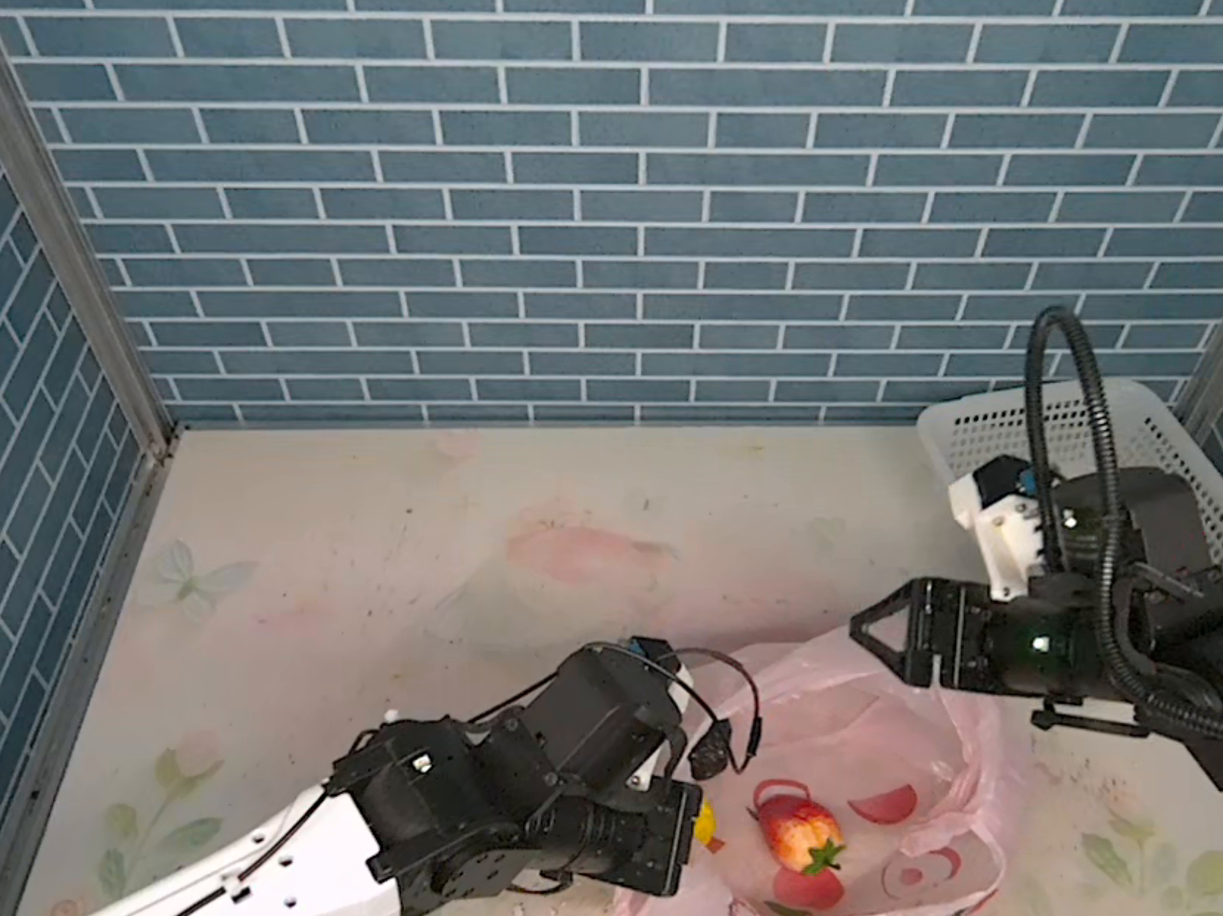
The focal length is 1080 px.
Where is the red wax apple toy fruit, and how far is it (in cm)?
(802, 835), 88.2 cm
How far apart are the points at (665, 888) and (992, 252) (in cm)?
76.8
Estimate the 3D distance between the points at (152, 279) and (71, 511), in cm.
25.4
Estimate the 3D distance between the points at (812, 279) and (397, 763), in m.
0.778
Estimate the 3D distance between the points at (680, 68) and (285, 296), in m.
0.477
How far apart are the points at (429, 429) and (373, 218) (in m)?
0.290
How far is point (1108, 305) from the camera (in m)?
1.164
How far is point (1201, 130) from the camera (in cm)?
100.1
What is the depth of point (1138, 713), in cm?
54.7
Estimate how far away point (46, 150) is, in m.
1.004
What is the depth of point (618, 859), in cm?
62.6
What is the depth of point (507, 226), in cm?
108.1
